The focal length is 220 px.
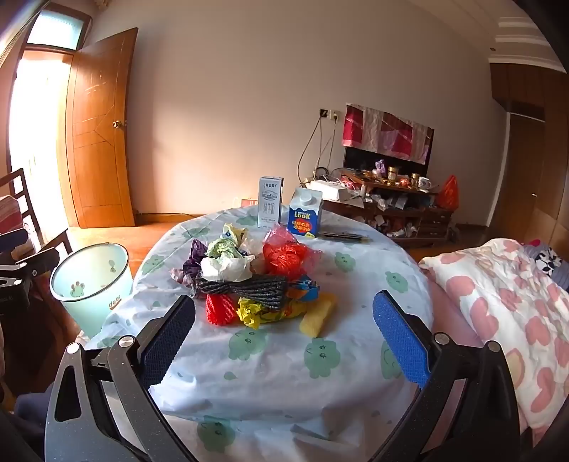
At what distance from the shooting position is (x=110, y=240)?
4.949 feet

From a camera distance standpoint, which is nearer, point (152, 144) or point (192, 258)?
point (192, 258)

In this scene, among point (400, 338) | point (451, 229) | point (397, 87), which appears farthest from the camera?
point (451, 229)

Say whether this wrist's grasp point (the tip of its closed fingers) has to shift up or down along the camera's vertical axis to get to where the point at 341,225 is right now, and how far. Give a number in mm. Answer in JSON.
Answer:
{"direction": "up", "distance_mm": 58}

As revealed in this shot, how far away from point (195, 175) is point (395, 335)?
1956mm

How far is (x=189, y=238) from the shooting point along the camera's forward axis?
475 millimetres

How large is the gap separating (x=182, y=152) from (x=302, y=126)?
1.043 m

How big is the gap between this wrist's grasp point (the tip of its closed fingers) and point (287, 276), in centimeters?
16.8

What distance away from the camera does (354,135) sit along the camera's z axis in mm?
1574

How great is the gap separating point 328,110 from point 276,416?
1.968 metres

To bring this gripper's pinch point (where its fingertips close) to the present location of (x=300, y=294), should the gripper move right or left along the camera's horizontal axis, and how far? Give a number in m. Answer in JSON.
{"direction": "right", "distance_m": 0.025}

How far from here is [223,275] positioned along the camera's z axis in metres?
0.250

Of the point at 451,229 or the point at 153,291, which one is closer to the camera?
the point at 153,291

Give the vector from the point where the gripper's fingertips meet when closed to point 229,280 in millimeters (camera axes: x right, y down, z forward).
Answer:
(-63, 19, 121)

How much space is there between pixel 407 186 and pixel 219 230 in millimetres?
1611

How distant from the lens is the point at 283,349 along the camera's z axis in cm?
24.4

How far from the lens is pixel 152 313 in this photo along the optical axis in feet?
0.861

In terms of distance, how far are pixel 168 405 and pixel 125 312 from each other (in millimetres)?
162

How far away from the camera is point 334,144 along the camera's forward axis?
1773 millimetres

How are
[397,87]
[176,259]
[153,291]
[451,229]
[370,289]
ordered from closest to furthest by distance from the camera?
[153,291] < [370,289] < [176,259] < [397,87] < [451,229]

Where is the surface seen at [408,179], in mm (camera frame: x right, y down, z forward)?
(1070, -456, 1598)

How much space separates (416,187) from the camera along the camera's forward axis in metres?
1.566

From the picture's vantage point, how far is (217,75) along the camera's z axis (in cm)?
141.0

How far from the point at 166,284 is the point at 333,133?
1.811 m

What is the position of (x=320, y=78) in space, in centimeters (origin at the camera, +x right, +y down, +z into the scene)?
(33.4, -130.6, 150.1)

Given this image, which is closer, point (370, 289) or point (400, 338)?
point (400, 338)

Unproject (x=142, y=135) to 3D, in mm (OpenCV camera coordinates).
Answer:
(-1232, -863, 1523)
